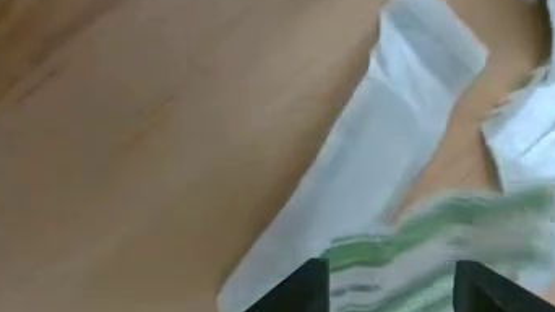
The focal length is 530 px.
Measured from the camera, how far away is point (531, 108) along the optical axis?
14.1cm

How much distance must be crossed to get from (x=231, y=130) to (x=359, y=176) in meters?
0.032

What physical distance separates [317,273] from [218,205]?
2.5cm

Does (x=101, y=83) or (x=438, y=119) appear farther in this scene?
(x=438, y=119)

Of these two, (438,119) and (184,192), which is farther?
(438,119)

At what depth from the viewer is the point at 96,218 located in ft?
0.318

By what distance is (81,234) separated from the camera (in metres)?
0.096

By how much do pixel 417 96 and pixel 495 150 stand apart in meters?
0.035

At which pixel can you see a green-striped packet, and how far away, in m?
[409, 296], 0.138 m

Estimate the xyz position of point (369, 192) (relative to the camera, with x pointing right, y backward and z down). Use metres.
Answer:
(0.022, -0.121, 0.009)

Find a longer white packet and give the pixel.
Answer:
(359, 156)

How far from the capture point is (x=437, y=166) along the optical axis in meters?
0.133

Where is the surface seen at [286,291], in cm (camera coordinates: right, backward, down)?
(0.2, -8.4, 2.2)

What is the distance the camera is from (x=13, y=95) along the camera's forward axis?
87mm

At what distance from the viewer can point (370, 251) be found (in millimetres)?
126

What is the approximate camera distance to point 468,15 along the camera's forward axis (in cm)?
12.6

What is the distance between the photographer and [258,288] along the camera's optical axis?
0.373ft

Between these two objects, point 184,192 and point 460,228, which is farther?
point 460,228

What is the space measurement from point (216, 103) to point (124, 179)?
2.2 cm
